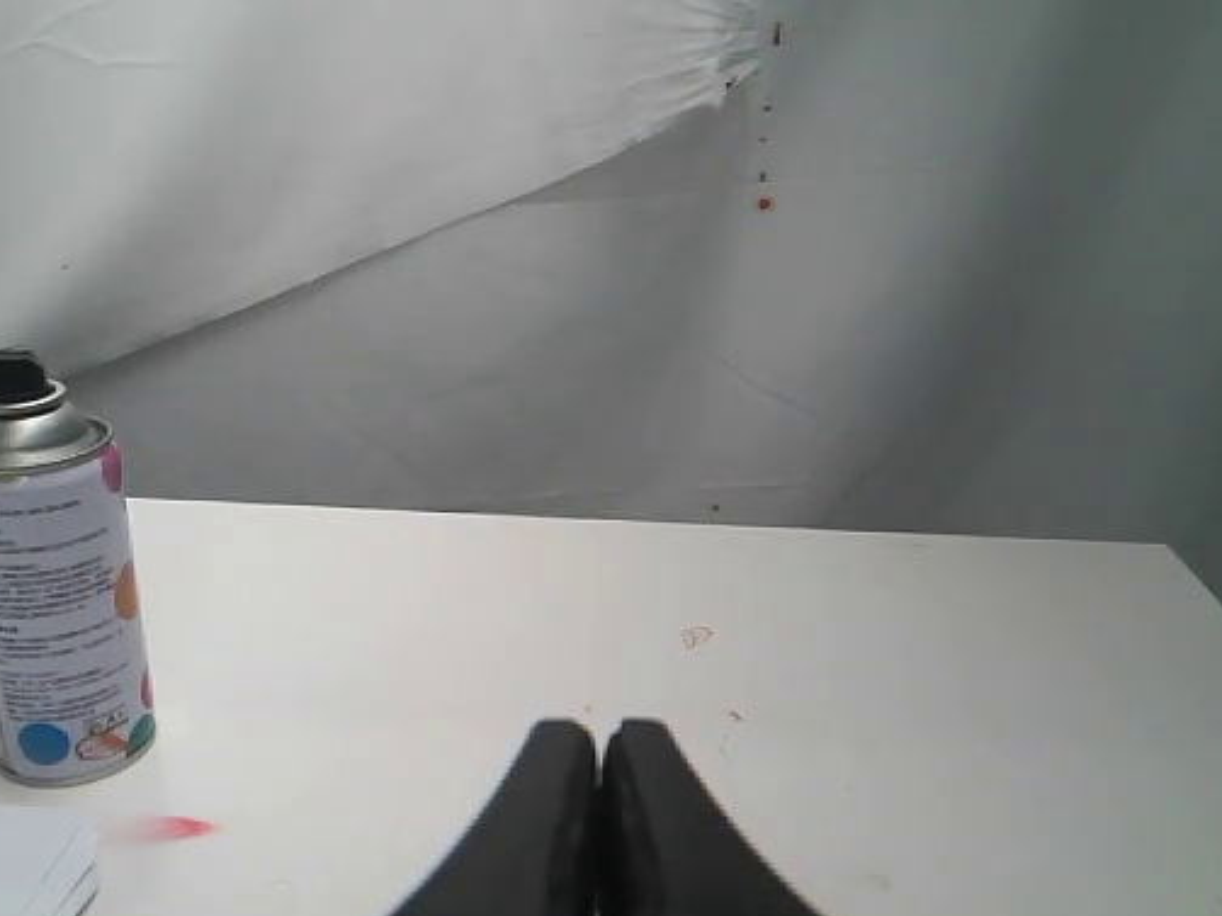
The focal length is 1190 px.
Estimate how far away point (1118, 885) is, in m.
0.436
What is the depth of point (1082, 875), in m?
0.441
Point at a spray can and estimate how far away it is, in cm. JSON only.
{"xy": [44, 591], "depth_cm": 43.0}
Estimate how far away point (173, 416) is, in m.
0.990
